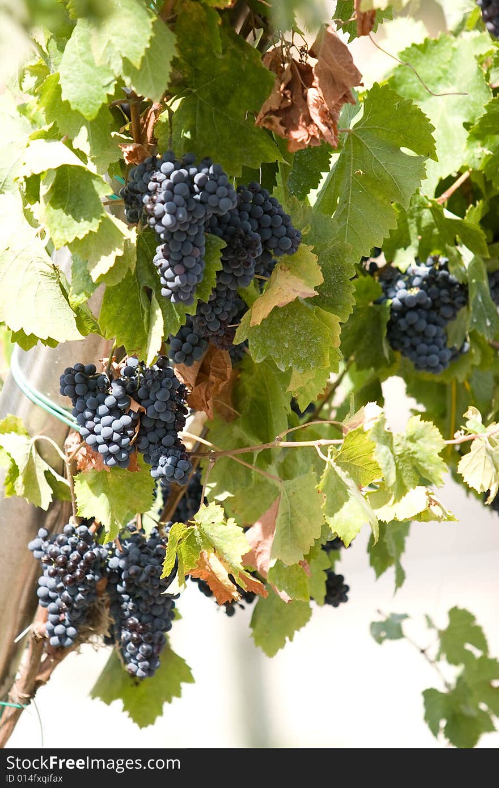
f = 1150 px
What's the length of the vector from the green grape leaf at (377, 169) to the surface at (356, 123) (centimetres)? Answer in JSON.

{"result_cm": 4.6}

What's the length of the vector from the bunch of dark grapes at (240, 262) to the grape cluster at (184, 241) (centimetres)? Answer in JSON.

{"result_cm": 5.2}

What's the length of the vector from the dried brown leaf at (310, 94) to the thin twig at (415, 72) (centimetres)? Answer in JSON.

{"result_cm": 21.3}

